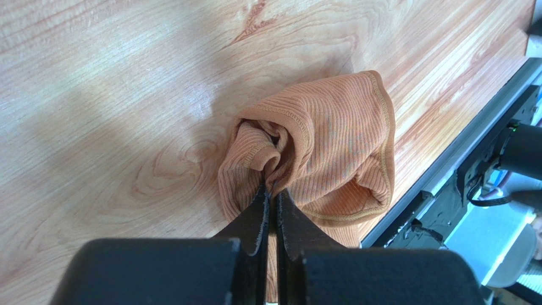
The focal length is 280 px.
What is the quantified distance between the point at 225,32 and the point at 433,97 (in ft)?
0.655

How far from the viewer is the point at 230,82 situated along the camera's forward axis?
124mm

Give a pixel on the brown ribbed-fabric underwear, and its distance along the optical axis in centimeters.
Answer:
[337,140], 12.9 centimeters

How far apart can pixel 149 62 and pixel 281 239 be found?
0.080 meters

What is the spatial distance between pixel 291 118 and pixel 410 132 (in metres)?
0.162

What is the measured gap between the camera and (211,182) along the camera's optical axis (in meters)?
0.136

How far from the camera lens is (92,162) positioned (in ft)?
0.337

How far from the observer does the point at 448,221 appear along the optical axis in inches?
13.60

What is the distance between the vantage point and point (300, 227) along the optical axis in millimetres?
88

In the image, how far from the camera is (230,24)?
116 millimetres

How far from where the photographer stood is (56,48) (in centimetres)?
8.6

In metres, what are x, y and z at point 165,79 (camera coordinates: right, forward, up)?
(-0.043, 0.108, 0.030)

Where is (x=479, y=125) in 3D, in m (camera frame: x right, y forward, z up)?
(0.240, 0.320, 0.035)

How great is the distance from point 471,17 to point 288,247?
26.8 centimetres

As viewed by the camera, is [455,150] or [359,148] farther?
[455,150]

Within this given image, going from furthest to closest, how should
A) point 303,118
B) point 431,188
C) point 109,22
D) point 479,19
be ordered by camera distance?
1. point 431,188
2. point 479,19
3. point 303,118
4. point 109,22

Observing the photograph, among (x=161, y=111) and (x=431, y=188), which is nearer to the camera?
(x=161, y=111)

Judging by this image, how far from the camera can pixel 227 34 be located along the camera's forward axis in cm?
11.6
